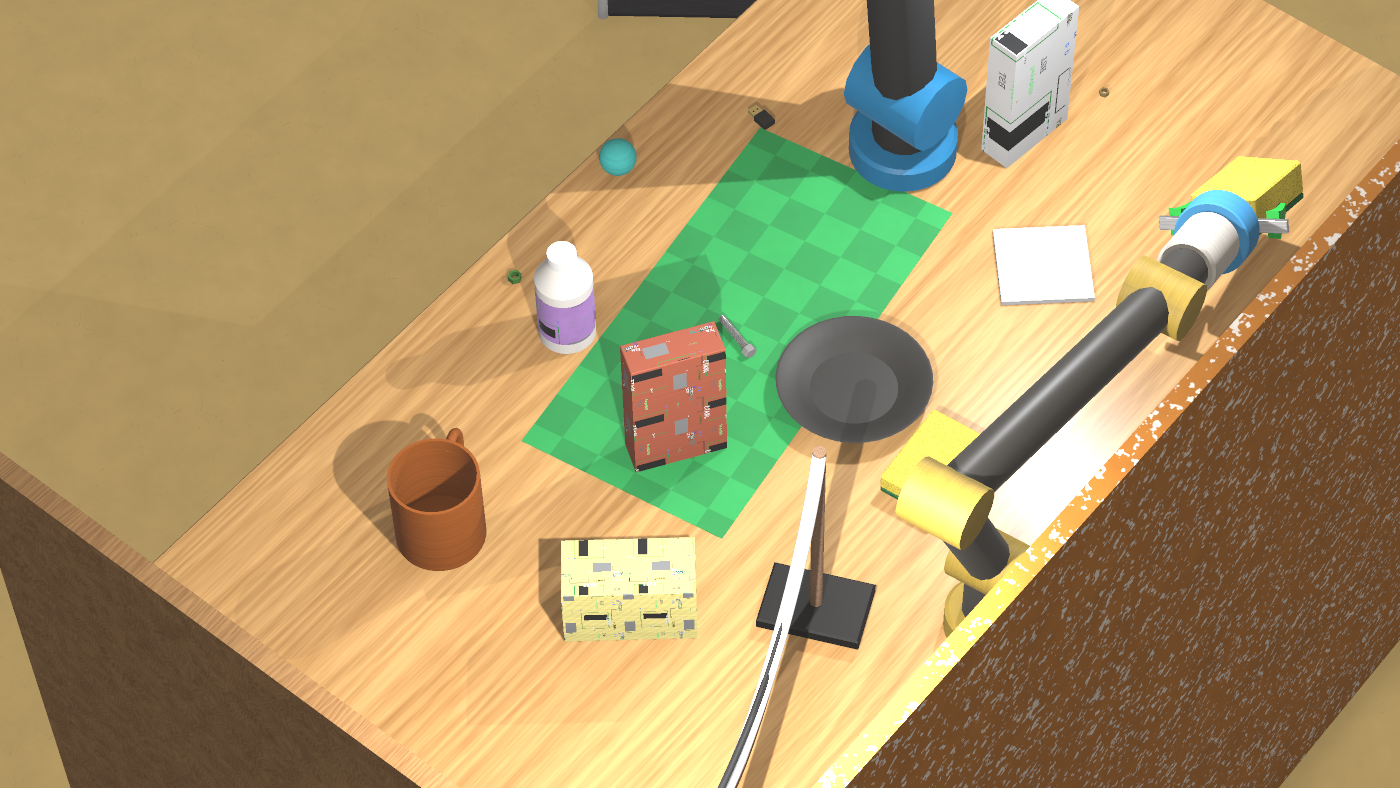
how far away is the ball at [617, 157] from the camera in this shot
Answer: About 3.70m.
Work out how far the plate at [854, 379] is from the box at [628, 589].
Answer: About 0.38m.
Length of the straight line joining the point at [872, 139] and the ball at [617, 157]?
Answer: About 0.27m.
